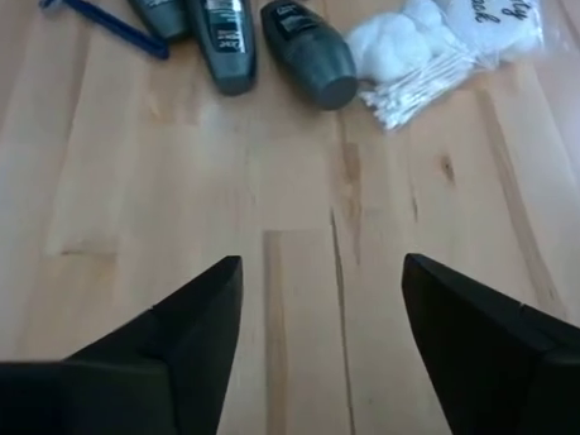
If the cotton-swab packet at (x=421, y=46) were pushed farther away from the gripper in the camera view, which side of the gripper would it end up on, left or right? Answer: right
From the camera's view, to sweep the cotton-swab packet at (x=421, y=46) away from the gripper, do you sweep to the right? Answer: yes
